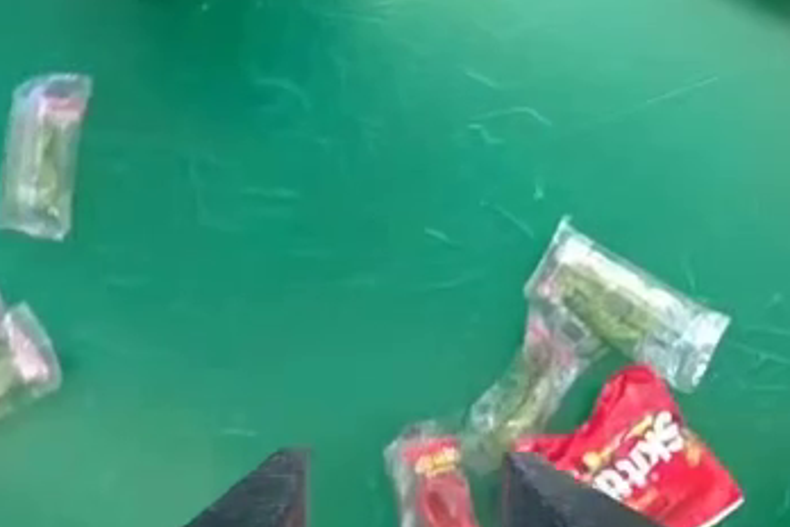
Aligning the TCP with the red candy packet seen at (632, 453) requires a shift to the right.
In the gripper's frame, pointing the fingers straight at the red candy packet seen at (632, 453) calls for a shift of 0.09 metres right and 0.07 metres down.
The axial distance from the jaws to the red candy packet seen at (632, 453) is 0.15 metres.
